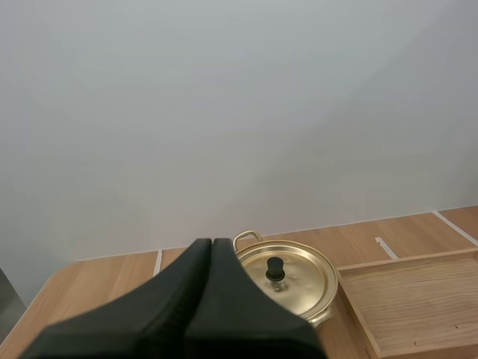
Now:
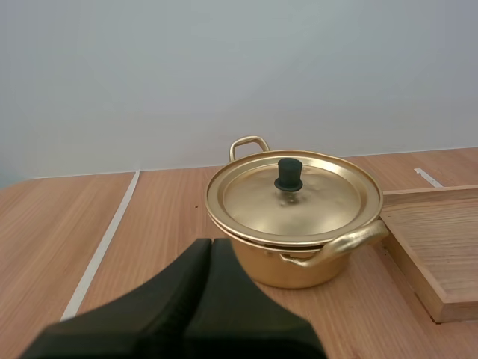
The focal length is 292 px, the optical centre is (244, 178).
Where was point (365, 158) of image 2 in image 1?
[338, 229]
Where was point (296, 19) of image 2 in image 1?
[275, 139]
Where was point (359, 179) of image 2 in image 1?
[324, 267]
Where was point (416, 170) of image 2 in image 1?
[376, 239]
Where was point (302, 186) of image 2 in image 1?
[284, 276]
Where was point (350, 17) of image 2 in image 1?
[315, 135]
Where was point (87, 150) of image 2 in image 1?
[120, 237]
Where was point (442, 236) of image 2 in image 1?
[387, 302]
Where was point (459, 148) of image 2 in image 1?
[412, 215]
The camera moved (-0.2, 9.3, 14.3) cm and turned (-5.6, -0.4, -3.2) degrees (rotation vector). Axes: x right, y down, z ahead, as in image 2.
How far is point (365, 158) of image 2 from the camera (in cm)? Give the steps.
Same point in image 1: (338, 229)
Lens distortion: small
With the camera's turn undone = (338, 229) rotated by (5.6, 0.4, 3.2) degrees = (337, 205)
Parallax in y = 205 − 158 = 47 px
Pixels from centre = 205 − 178 = 27 px
Depth = (focal length × move down − pixels from centre × move ahead) ÷ parallax = (292 × 9.3 − 27 × 14.3) ÷ 47 = (2715.6 − 386.1) ÷ 47 = 2329.5 ÷ 47 = 49.6 cm
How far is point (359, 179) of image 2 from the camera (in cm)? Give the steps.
Same point in image 1: (324, 267)
Lens distortion: small
With the camera's turn undone = (324, 267) rotated by (5.6, 0.4, 3.2) degrees = (320, 241)
Parallax in y = 241 − 179 = 62 px
Pixels from centre = 241 − 178 = 63 px
Depth = (focal length × move down − pixels from centre × move ahead) ÷ parallax = (292 × 9.3 − 63 × 14.3) ÷ 62 = (2715.6 − 900.9) ÷ 62 = 1814.7 ÷ 62 = 29.3 cm
